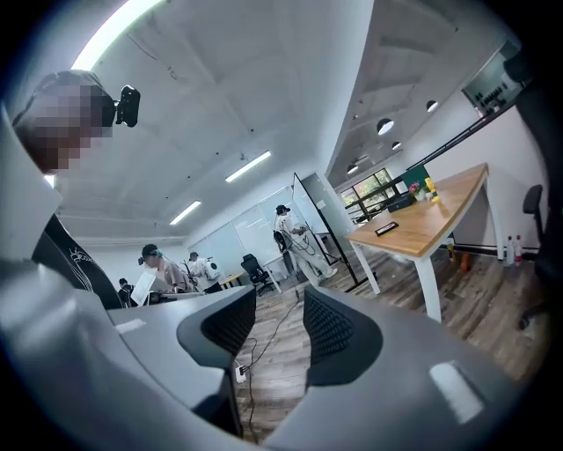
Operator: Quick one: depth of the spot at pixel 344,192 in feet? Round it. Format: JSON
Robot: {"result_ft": 19}
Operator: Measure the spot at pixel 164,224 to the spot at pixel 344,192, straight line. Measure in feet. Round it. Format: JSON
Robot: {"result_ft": 26}
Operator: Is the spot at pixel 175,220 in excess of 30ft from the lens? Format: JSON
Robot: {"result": false}
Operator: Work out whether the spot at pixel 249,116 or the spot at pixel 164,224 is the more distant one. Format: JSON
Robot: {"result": "spot at pixel 164,224"}
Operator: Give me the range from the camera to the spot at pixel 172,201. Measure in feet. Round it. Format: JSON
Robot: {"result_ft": 12}
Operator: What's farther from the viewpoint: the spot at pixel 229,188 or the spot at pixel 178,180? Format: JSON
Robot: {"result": "spot at pixel 229,188"}
